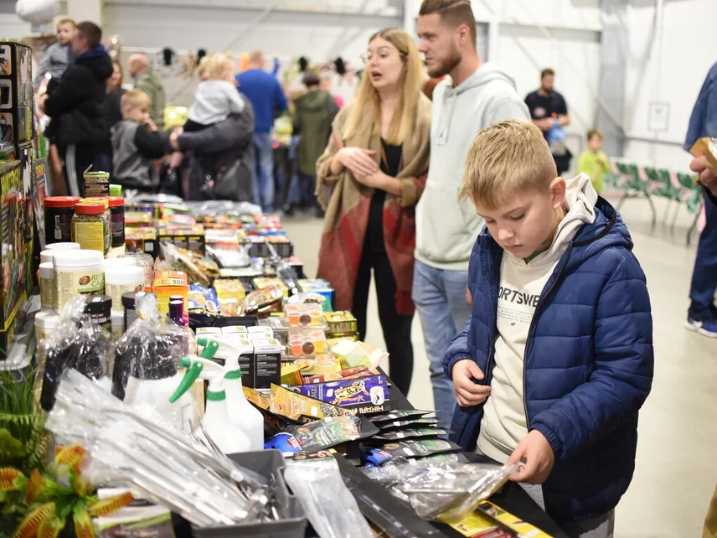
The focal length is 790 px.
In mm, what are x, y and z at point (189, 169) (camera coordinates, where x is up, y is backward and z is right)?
(743, -5980, -1260)

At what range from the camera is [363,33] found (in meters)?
12.8

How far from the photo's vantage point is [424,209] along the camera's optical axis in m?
3.08

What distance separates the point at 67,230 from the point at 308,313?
729mm

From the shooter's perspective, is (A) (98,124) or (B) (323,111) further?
(B) (323,111)

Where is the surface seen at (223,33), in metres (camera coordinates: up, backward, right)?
(3.58, -12.13, -2.06)

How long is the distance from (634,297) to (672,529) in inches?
68.2

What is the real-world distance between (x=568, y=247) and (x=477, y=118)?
51.8 inches

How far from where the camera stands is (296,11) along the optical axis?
1237 cm

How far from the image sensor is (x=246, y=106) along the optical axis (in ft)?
19.7

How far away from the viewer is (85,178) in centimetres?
243

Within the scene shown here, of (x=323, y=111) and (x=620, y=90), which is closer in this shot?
(x=323, y=111)

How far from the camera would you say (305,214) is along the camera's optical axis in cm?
1059

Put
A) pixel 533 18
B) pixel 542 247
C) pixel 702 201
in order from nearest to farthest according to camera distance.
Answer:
pixel 542 247 < pixel 702 201 < pixel 533 18

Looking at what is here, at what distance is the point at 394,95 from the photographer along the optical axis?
3.36 meters

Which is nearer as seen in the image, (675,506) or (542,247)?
(542,247)

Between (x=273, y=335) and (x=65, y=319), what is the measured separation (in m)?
0.79

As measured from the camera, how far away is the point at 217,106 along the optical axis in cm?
585

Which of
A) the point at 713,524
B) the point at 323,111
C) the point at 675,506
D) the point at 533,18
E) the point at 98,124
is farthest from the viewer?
the point at 533,18

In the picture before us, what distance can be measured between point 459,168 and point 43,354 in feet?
5.88

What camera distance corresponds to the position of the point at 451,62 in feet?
9.70

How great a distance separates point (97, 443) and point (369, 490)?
17.8 inches

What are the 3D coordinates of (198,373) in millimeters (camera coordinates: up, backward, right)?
(-177, -1361, -272)
